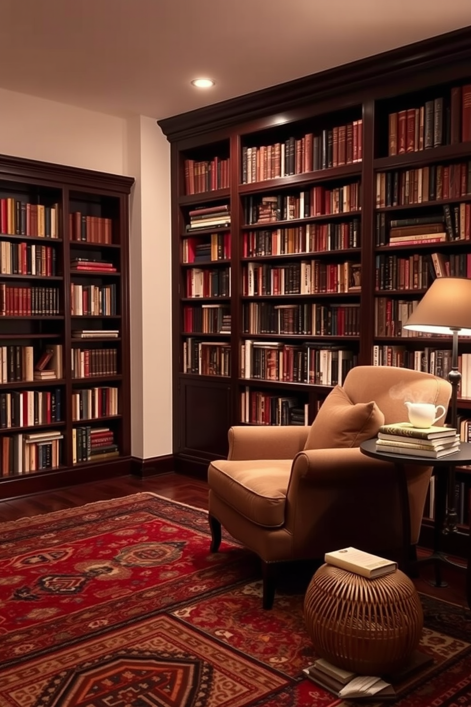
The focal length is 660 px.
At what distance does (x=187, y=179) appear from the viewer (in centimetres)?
505

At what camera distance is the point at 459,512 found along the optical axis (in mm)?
3494

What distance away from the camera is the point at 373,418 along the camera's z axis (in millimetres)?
2916

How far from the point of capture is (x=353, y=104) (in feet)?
12.9

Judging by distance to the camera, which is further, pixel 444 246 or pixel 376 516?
pixel 444 246

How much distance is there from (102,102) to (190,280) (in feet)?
4.62

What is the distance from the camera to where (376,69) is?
147 inches

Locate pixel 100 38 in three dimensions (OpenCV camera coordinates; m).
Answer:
(-0.71, -1.67, 3.52)

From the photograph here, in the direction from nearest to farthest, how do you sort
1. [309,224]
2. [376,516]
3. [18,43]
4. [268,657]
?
[268,657]
[376,516]
[18,43]
[309,224]

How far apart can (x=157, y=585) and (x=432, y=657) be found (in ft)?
4.01

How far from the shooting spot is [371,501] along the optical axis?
287cm

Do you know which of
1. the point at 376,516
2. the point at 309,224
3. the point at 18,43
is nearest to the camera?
the point at 376,516

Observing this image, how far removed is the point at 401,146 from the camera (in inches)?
146

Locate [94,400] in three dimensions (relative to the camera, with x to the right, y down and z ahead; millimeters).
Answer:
(-1047, 351, 4941)

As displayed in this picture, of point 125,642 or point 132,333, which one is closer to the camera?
point 125,642

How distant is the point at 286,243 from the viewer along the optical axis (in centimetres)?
443

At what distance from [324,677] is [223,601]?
711 millimetres

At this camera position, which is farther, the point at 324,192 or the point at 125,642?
the point at 324,192

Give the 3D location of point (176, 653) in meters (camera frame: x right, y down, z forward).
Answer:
(-0.21, 1.07, 2.37)

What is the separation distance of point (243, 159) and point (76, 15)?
5.34 ft

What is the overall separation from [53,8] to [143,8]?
1.41 ft

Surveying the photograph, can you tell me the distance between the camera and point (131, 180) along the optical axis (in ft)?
16.3

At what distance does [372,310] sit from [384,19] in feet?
4.99
